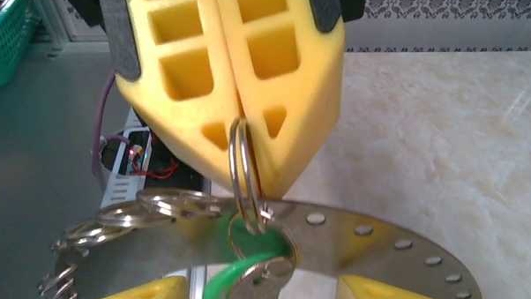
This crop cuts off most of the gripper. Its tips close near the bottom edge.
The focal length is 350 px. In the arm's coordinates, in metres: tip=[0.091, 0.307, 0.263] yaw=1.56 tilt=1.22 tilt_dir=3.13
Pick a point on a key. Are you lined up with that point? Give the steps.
Key: pixel (254, 294)
Spot straight below the gripper: (263, 292)
Gap right in the image ≈ -0.002 m
Gap up in the image ≈ -0.001 m
Image right, in the arm's axes = (cos(yaw), sin(yaw)) = (cos(1.56), sin(1.56)) = (0.011, 1.000)
Image up, in the arm's axes = (-sin(yaw), cos(yaw)) = (-1.000, 0.011)
Move = gap right * image right + gap up * image up = -0.002 * (0.011, 1.000) + (-0.001) * (-1.000, 0.011) = (0.001, -0.002) m
Target = tip + move = (0.091, 0.307) + (0.001, -0.002) = (0.092, 0.305) m
Length of the move = sqrt(0.001^2 + (-0.002)^2) = 0.002 m
Lined up (within 0.02 m)? 0.002 < 0.02, so yes
